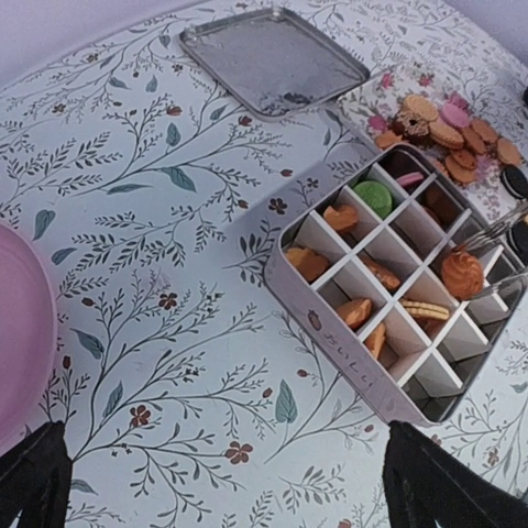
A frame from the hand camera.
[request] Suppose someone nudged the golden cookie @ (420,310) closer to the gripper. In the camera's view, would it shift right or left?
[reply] Left.
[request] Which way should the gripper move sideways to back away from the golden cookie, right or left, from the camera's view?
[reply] Left.
